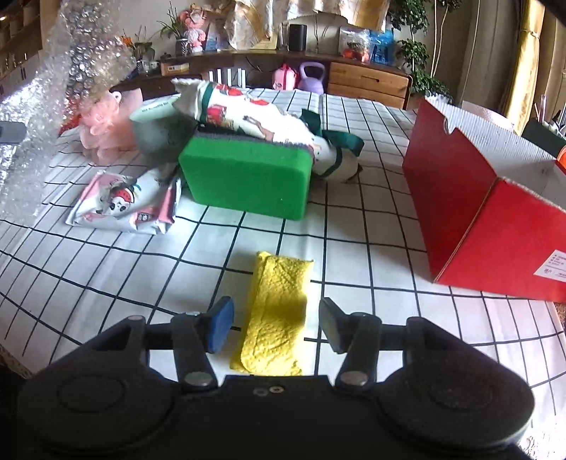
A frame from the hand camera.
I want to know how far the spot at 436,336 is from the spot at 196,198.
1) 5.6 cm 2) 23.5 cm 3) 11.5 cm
2)
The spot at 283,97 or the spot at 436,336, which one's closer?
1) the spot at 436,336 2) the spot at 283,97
1)
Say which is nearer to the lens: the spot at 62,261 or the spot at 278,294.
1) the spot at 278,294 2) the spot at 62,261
1)
